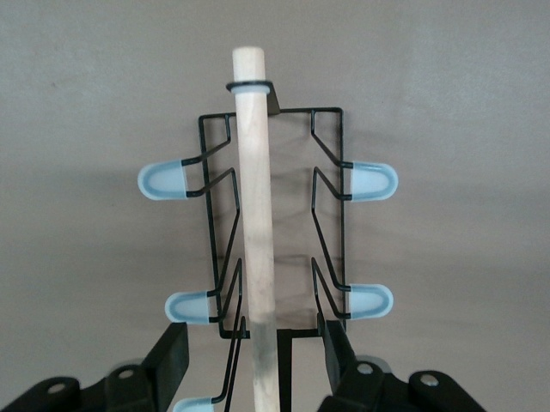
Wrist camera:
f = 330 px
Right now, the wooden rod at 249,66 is 12.4 cm from the gripper tips.
